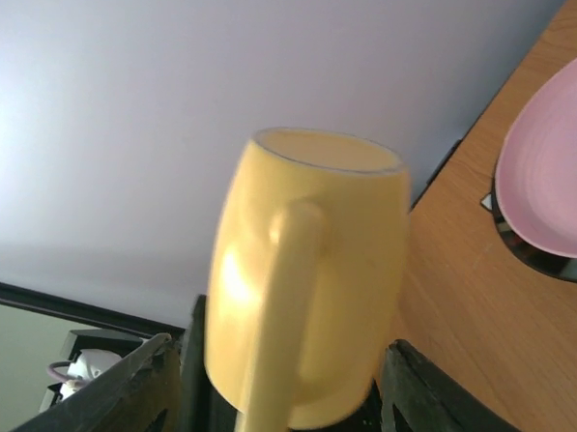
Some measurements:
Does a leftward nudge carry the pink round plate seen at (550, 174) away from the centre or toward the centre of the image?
toward the centre

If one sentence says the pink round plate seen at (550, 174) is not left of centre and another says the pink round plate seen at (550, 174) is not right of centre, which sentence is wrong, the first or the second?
the second

